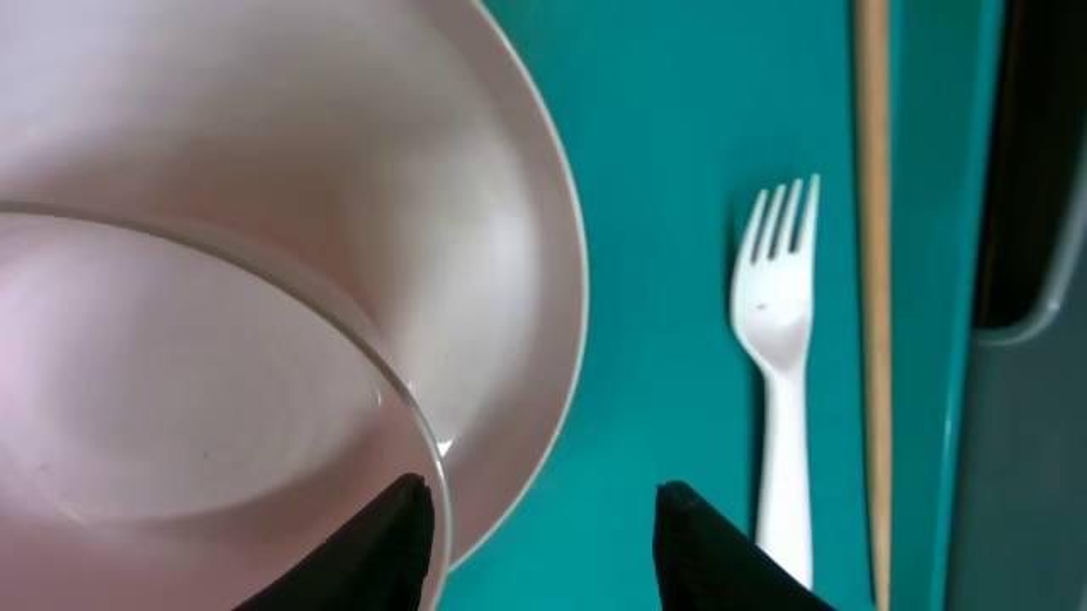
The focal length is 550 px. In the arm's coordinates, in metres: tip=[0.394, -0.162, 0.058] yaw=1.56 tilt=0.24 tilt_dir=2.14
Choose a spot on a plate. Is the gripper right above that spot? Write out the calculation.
Plate: pixel (318, 133)
Where the gripper would land: (502, 378)
Error right in the picture: about -0.039 m
Error up in the picture: about 0.061 m
Picture right, in the arm's axes = (cos(yaw), sin(yaw)) = (cos(1.56), sin(1.56)) = (0.011, 1.000)
Picture up, in the arm's axes = (-sin(yaw), cos(yaw)) = (-1.000, 0.011)
Move = error right * picture right + error up * picture up = -0.039 * (0.011, 1.000) + 0.061 * (-1.000, 0.011) = (-0.061, -0.038) m
Goal = tip + move = (0.394, -0.162) + (-0.061, -0.038) = (0.333, -0.200) m
Distance to move = sqrt((-0.061)^2 + (-0.038)^2) = 0.072 m
Lined up (within 0.02 m)? 0.072 >= 0.02, so no
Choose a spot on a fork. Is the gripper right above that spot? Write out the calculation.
Fork: pixel (771, 274)
Where the gripper would land: (502, 378)
Error right in the picture: about 0.075 m
Error up in the picture: about 0.024 m
Picture right, in the arm's axes = (cos(yaw), sin(yaw)) = (cos(1.56), sin(1.56)) = (0.011, 1.000)
Picture up, in the arm's axes = (-sin(yaw), cos(yaw)) = (-1.000, 0.011)
Move = error right * picture right + error up * picture up = 0.075 * (0.011, 1.000) + 0.024 * (-1.000, 0.011) = (-0.023, 0.075) m
Goal = tip + move = (0.394, -0.162) + (-0.023, 0.075) = (0.371, -0.087) m
Distance to move = sqrt((-0.023)^2 + 0.075^2) = 0.078 m
Lined up (within 0.02 m)? 0.078 >= 0.02, so no
